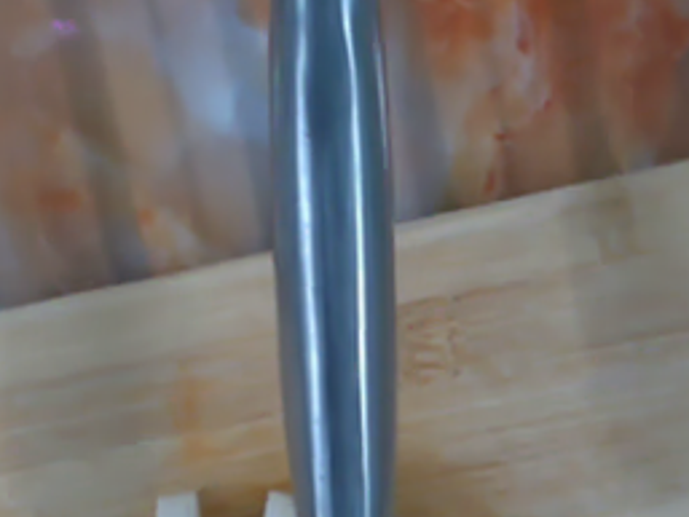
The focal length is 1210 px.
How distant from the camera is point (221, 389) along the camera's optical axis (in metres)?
0.292

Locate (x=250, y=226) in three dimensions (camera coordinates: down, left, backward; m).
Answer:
(-0.008, 0.024, -0.309)

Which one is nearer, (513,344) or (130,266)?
(513,344)

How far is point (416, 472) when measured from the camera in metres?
0.290

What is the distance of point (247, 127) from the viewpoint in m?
0.308

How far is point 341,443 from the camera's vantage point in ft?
0.551

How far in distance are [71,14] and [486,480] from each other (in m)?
0.155

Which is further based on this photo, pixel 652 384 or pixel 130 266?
pixel 130 266

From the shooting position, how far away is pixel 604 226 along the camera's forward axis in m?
0.288

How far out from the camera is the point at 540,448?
11.35 inches

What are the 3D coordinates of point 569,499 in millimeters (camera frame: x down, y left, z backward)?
(58, -54, -288)

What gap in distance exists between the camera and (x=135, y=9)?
309 millimetres

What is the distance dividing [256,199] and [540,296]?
7.6cm

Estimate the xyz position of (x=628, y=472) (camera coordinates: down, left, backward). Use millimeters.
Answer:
(51, -68, -287)

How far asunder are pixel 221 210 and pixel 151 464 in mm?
66

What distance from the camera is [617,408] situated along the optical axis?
0.943 ft

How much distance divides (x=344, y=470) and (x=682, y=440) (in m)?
0.144

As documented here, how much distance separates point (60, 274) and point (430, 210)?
9.6 centimetres

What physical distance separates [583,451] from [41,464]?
132 mm

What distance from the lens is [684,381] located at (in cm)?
28.7
